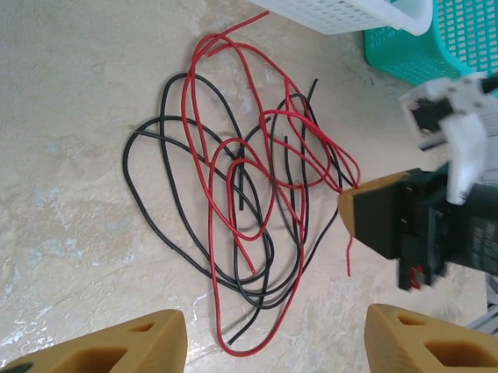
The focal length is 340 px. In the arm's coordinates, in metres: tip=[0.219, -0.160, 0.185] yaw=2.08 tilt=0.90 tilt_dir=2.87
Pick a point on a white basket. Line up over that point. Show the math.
White basket: at (328, 10)
Spot straight below the gripper: (97, 274)
Offset right in the image ≈ 0.159 m
Offset up in the image ≈ 0.229 m
Image right, in the arm's axes = (cos(yaw), sin(yaw)) = (cos(2.08), sin(2.08)) = (-0.487, 0.873)
Image up, in the arm's axes = (-sin(yaw), cos(yaw)) = (-0.873, -0.487)
Move = offset right * image right + offset up * image up = 0.159 * (-0.487, 0.873) + 0.229 * (-0.873, -0.487) = (-0.277, 0.027) m
Target = tip + move = (0.219, -0.160) + (-0.277, 0.027) = (-0.058, -0.133) m
Distance to move = sqrt((-0.277)^2 + 0.027^2) = 0.278 m
Lined up before moving (within 0.02 m)? 0.278 >= 0.02, so no
